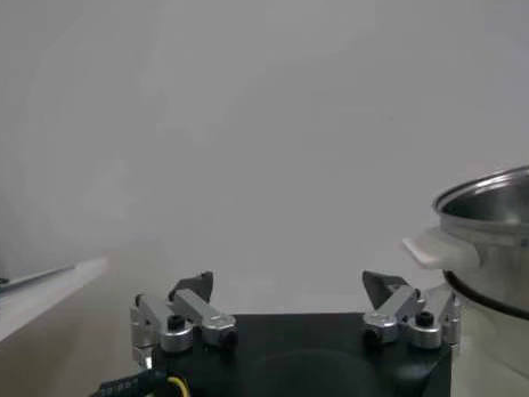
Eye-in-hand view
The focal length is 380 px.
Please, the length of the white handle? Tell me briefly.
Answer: Approximately 6.6 cm.
